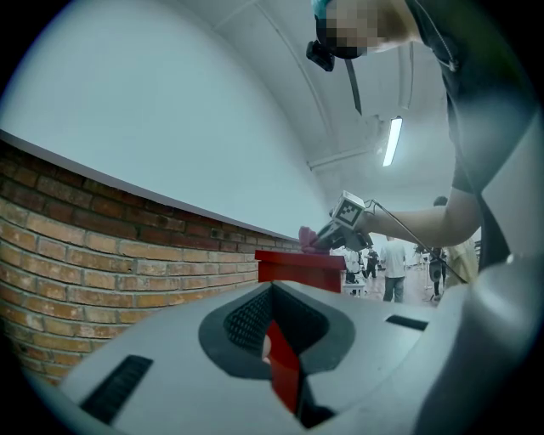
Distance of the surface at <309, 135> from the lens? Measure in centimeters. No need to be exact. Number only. 185
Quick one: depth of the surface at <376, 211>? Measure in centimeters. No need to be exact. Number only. 30
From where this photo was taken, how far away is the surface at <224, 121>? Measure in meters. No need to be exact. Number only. 0.57
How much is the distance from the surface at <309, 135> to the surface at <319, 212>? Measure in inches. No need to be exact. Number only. 53
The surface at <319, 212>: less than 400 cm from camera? Yep
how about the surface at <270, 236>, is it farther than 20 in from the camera Yep
